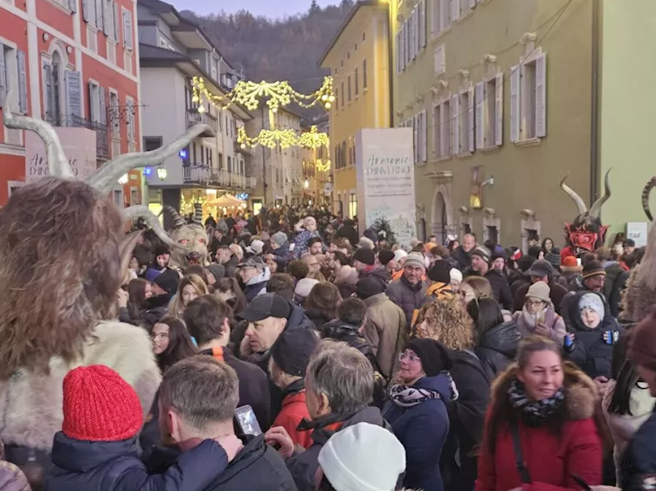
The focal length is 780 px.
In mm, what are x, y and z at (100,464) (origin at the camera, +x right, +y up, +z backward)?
(-742, -724, -2695)

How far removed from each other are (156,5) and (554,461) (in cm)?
4845

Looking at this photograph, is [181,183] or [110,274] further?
[181,183]

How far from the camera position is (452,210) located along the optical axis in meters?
25.1

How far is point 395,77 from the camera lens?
35.3 metres

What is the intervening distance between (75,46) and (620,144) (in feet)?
64.9

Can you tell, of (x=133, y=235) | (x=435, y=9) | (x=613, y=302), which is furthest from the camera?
(x=435, y=9)

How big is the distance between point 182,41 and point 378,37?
66.5 feet

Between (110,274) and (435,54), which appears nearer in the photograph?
(110,274)

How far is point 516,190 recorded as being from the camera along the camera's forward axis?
701 inches

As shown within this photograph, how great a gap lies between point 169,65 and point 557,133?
105 ft

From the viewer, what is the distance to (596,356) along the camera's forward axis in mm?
5440

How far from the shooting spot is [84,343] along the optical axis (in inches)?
134

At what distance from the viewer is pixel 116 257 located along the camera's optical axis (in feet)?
11.6

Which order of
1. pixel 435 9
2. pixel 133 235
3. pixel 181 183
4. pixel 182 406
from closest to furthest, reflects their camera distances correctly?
pixel 182 406 < pixel 133 235 < pixel 435 9 < pixel 181 183

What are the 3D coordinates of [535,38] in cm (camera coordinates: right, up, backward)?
(437, 438, -1616)

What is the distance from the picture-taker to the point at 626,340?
359 cm

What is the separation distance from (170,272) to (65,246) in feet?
18.1

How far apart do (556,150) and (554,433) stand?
12727 millimetres

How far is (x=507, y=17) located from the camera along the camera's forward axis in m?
18.2

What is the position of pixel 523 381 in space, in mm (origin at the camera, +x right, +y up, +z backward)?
(867, -606, -3408)

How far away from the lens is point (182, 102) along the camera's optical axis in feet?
145
